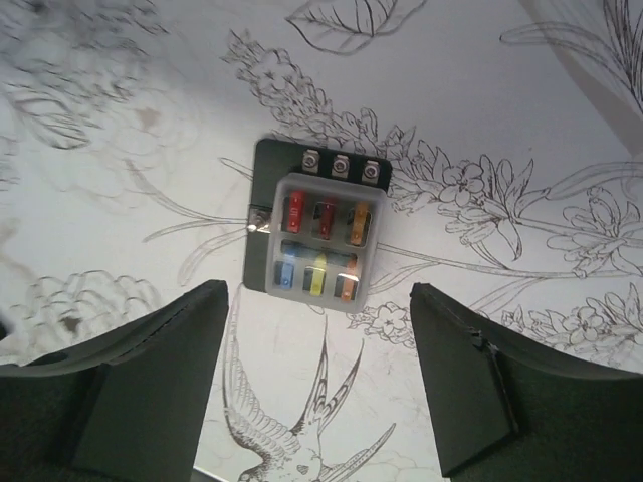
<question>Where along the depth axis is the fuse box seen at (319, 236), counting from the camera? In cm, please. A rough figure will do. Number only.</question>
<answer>18</answer>
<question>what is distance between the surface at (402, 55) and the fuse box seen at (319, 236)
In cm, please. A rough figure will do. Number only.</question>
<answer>9</answer>
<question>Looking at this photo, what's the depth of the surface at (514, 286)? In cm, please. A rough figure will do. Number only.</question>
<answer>21</answer>
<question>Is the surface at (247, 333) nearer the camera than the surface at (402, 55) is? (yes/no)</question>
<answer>No.</answer>
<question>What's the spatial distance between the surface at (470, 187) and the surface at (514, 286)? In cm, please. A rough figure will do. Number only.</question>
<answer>6</answer>
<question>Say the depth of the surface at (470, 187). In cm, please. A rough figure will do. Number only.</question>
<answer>19</answer>
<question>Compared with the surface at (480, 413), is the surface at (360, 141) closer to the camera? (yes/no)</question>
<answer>No.</answer>
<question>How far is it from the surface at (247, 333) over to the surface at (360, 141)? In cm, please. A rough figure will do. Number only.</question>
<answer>13</answer>
